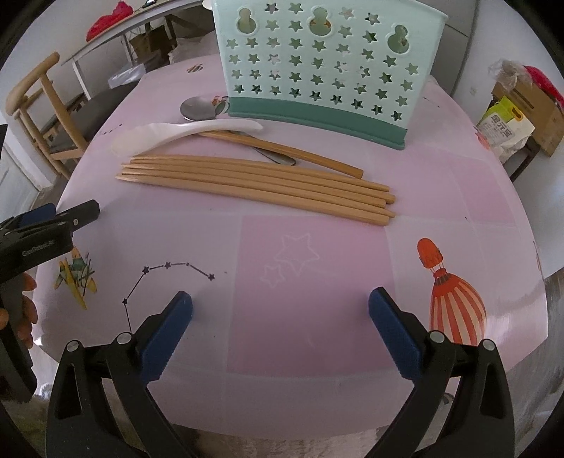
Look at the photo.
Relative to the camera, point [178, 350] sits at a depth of 4.0 inches.
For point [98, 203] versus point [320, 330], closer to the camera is point [320, 330].
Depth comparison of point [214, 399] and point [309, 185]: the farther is point [309, 185].
